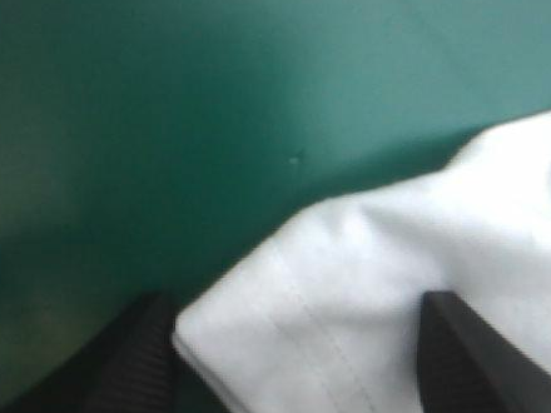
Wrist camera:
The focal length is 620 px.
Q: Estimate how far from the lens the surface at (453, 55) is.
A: 11.6 cm
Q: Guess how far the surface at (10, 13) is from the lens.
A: 11.0 cm
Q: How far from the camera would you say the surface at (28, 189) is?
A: 11.8 cm
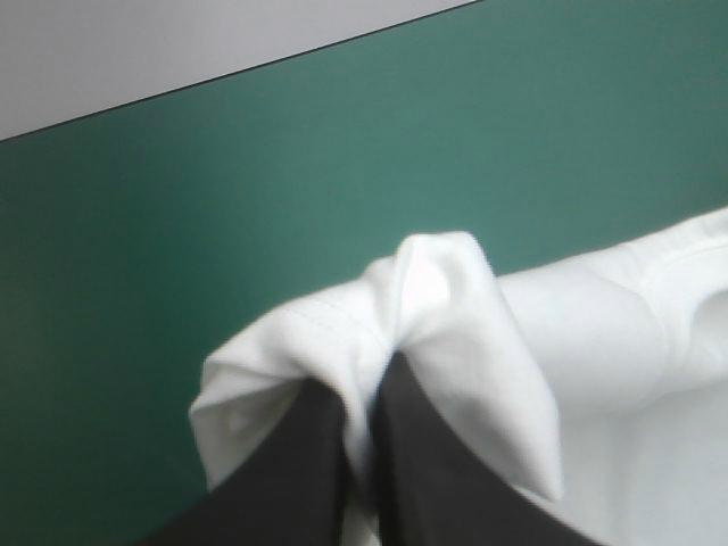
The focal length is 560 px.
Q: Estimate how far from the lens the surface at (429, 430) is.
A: 8.5 cm
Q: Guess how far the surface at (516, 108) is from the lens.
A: 37.7 cm
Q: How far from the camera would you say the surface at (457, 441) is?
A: 8.2 cm
